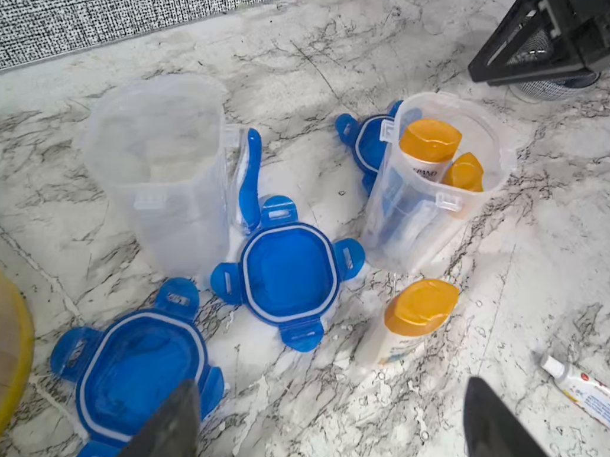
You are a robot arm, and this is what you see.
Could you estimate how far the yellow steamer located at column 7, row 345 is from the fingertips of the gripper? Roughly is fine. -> approx. 26 cm
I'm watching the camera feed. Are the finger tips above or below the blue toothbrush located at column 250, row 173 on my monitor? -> below
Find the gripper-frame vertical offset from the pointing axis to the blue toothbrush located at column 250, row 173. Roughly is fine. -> 8 cm down
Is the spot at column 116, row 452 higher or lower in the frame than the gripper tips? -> lower
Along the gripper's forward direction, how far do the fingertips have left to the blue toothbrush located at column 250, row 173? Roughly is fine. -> approx. 26 cm
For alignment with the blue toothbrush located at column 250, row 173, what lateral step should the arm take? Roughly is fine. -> 7 cm to the left
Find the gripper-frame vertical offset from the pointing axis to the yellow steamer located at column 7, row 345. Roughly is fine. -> 12 cm down
